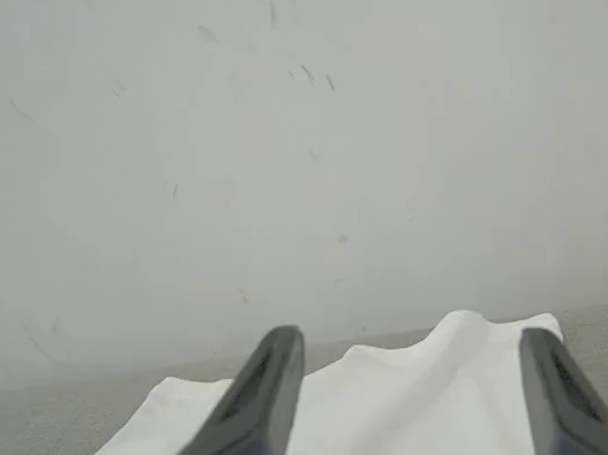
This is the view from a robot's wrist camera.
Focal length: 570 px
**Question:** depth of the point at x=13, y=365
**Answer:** 74.6 centimeters

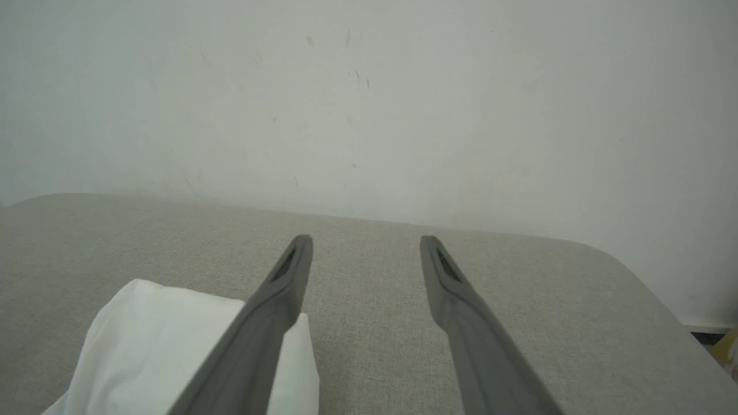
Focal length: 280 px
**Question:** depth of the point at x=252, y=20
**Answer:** 44.5 centimeters

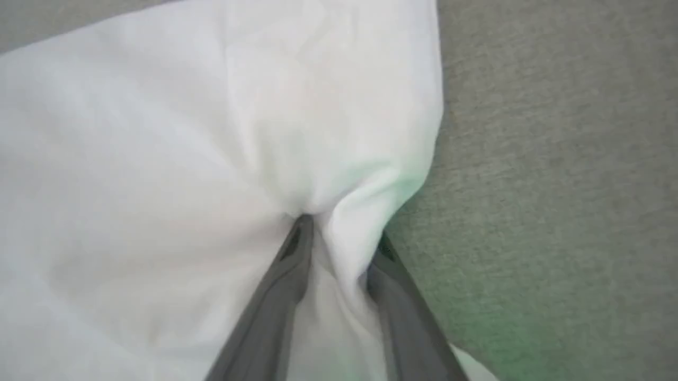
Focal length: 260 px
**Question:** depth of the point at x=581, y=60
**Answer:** 7.4 centimeters

